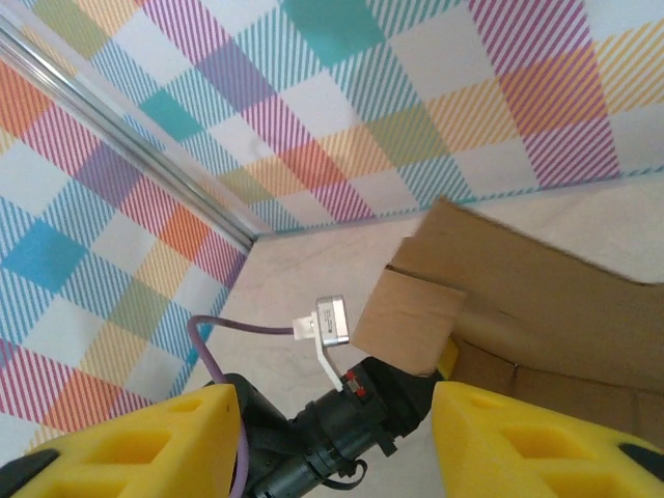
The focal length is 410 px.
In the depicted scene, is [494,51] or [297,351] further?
[297,351]

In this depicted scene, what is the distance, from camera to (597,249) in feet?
1.42

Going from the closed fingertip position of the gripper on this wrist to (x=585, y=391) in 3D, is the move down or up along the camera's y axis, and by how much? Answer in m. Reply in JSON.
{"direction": "down", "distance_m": 0.052}

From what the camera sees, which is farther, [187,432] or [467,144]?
[467,144]

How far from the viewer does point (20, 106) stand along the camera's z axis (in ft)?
2.05

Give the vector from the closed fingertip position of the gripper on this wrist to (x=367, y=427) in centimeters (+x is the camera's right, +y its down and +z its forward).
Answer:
(3.0, 10.1, 21.8)

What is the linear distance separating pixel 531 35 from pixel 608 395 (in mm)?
330

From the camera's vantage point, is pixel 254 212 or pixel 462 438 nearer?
pixel 462 438

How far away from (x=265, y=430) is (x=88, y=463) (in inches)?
9.81

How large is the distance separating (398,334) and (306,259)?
57.1cm

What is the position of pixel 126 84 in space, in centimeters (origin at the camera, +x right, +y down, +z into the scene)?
(-31.8, -26.3, 64.0)

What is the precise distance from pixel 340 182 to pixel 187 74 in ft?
0.91

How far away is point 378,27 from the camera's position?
16.91 inches

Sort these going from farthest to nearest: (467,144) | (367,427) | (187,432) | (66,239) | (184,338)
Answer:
(184,338) > (66,239) > (467,144) > (367,427) > (187,432)

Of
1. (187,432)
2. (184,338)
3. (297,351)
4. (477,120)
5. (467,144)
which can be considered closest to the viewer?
(187,432)

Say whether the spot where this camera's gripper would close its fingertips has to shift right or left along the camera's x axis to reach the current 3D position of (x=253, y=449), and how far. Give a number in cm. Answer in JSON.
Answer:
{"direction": "left", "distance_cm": 5.4}

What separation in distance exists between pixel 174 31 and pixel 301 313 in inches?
17.14

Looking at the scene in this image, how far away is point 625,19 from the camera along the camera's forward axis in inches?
13.86

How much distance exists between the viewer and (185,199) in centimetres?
82.5

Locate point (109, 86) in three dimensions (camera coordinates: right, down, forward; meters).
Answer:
(-0.353, -0.266, 0.656)

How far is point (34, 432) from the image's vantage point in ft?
1.98

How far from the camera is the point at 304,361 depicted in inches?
23.23

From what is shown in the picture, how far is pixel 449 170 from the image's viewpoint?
0.56 m

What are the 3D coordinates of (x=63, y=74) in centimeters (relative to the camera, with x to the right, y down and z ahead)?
(-42.7, -28.6, 65.4)

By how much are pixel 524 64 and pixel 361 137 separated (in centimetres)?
22.1

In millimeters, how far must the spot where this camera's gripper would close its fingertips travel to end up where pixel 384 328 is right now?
76

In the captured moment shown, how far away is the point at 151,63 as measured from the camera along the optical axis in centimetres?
58.2
